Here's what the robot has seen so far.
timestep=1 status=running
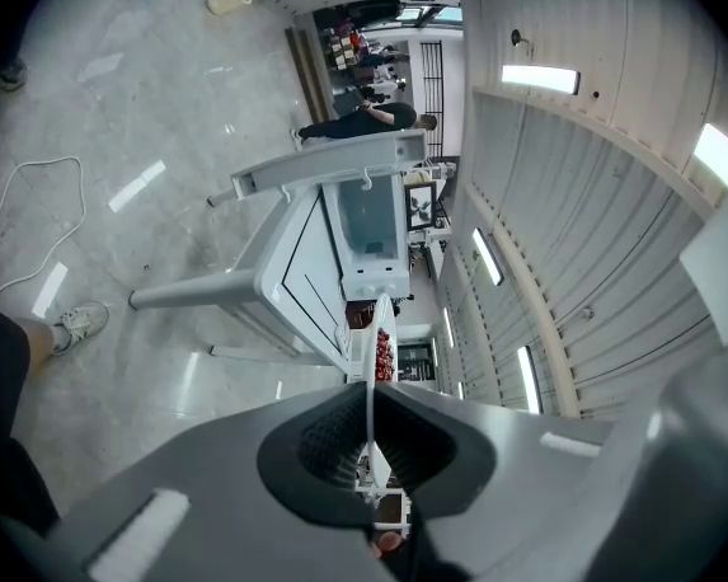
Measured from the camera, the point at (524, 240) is 2.16 m away.
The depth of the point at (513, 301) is 2.50 m.
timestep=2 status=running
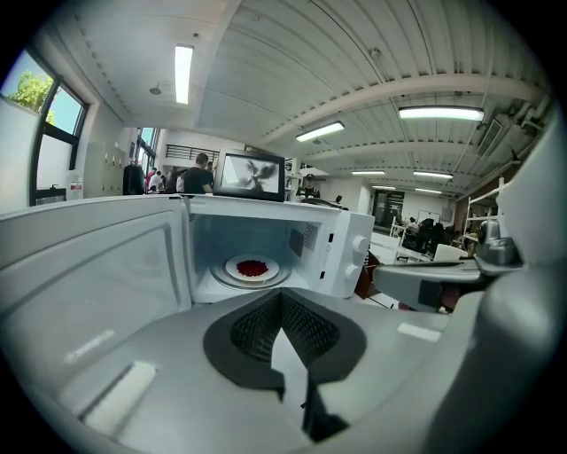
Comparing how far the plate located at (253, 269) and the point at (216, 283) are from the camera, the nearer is the point at (216, 283).
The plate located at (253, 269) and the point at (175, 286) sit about 0.21 m from each other.
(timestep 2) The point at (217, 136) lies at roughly 2.89 m from the camera.
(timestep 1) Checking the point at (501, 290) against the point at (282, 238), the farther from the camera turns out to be the point at (501, 290).
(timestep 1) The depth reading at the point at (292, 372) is 1.65 m.
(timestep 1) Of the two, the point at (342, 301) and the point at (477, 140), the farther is the point at (477, 140).
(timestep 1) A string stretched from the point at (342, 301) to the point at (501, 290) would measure 3.25 m.
